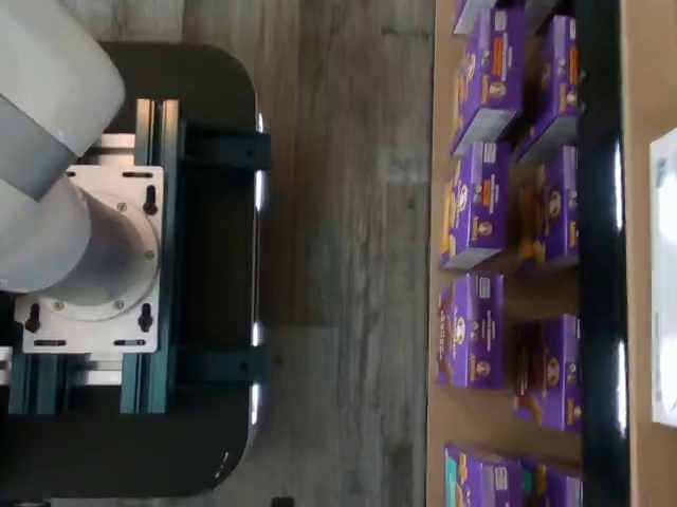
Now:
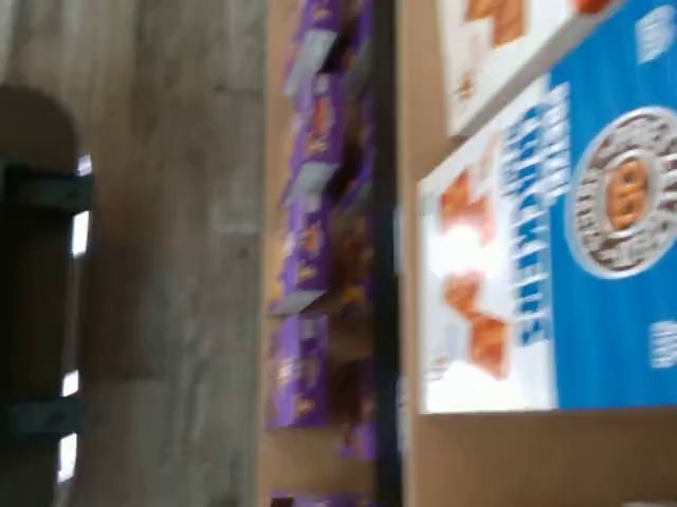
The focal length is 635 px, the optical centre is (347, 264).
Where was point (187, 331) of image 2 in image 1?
[357, 281]
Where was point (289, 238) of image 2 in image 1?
[461, 191]
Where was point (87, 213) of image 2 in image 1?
[267, 170]
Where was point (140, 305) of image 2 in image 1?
[312, 256]
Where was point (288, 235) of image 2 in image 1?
[460, 187]
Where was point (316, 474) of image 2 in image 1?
[488, 431]
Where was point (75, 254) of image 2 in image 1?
[258, 209]
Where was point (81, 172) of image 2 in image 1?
[260, 129]
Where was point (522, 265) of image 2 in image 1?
out of view
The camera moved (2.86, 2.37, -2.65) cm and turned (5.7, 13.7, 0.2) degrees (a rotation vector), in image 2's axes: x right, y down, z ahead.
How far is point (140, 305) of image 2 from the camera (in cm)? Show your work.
Same point in image 1: (312, 256)
Lens distortion: small
With the camera's turn undone = (312, 256) rotated by (-5.7, -13.7, -0.2) degrees = (154, 321)
Shift in y = 321 - 305 = 16 px
Pixels from centre = 321 - 264 = 57 px
Depth = (focal length * move down - pixels from centre * move ahead) / shift = (635 * 2.37 - 57 * (-2.65)) / 16 = (1504.95 - (-151.05)) / 16 = 1656 / 16 = 103.5 cm
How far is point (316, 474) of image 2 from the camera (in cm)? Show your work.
Same point in image 1: (488, 431)
Lens distortion: small
With the camera's turn undone = (488, 431) rotated by (-5.7, -13.7, -0.2) degrees = (336, 496)
Shift in y = 496 - 474 = 22 px
Pixels from centre = 496 - 264 = 232 px
Depth = (focal length * move down - pixels from centre * move ahead) / shift = (635 * 2.37 - 232 * (-2.65)) / 22 = (1504.95 - (-614.8)) / 22 = 2119.75 / 22 = 96.4 cm
